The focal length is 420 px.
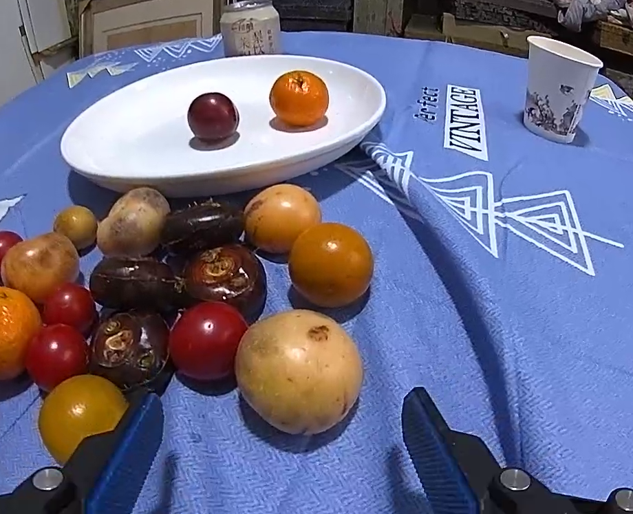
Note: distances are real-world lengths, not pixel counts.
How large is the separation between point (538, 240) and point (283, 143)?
0.187 metres

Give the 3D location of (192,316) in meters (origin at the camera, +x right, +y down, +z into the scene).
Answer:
(-0.048, 0.023, 0.158)

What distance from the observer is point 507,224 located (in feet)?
0.766

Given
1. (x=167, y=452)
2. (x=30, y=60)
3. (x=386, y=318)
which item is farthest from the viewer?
(x=30, y=60)

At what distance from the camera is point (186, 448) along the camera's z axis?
0.449 ft

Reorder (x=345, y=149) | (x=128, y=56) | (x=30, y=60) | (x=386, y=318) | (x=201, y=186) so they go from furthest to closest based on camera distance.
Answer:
1. (x=30, y=60)
2. (x=128, y=56)
3. (x=345, y=149)
4. (x=201, y=186)
5. (x=386, y=318)

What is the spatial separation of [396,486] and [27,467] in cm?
14.8

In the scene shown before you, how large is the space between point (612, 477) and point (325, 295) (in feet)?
0.473

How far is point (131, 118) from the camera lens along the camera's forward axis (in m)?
0.348

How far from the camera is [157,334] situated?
0.160 m

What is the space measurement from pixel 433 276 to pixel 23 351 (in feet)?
0.649

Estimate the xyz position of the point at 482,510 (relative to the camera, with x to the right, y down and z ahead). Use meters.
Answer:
(0.032, 0.047, 0.065)

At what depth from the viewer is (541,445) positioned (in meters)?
0.120

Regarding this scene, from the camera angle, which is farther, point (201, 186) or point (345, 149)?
point (345, 149)

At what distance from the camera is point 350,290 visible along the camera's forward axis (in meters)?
0.178

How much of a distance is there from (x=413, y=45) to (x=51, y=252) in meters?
0.514

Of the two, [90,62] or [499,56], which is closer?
[499,56]

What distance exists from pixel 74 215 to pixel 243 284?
0.123m

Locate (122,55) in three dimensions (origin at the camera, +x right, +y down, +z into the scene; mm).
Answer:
(-311, -340, 590)

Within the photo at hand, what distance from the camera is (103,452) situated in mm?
77

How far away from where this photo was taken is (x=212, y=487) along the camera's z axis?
0.416ft

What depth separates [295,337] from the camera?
135 mm

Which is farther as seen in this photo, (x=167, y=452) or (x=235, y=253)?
(x=235, y=253)
